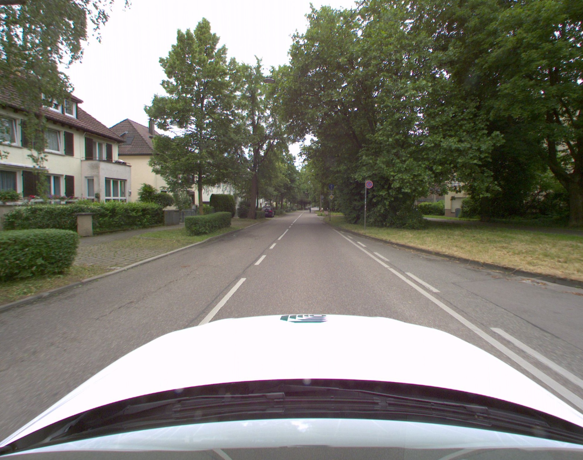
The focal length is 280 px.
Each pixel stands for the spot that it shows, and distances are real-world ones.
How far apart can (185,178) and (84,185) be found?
9894mm

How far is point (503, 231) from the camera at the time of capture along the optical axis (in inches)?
553

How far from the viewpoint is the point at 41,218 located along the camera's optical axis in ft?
45.0

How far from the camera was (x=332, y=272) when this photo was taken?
6677 mm

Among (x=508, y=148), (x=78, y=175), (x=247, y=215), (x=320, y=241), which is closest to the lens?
(x=320, y=241)

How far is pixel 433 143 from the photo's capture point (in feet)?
46.9

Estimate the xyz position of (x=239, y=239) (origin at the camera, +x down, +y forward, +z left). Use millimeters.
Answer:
(453, 14174, 2573)

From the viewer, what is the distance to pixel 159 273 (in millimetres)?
7060

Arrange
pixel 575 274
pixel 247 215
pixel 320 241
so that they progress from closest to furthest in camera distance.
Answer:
pixel 575 274, pixel 320 241, pixel 247 215

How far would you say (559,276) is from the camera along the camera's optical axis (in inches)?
221

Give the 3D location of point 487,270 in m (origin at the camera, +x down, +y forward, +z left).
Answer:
(0.95, 6.65, -4.67)

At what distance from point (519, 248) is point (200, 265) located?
31.8 ft

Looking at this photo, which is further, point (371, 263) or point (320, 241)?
point (320, 241)

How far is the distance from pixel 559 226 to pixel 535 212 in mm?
10936

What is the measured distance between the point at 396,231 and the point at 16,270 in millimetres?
14125

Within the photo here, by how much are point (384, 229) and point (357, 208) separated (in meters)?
4.01

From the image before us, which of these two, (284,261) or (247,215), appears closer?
(284,261)

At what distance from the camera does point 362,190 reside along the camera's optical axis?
20.1m

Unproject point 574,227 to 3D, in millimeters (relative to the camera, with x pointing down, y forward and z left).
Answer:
(-127, 15421, -15957)

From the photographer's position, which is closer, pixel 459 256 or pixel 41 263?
pixel 41 263

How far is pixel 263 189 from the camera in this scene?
36158 mm

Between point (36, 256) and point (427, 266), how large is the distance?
8.67m

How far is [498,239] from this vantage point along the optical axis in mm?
10628
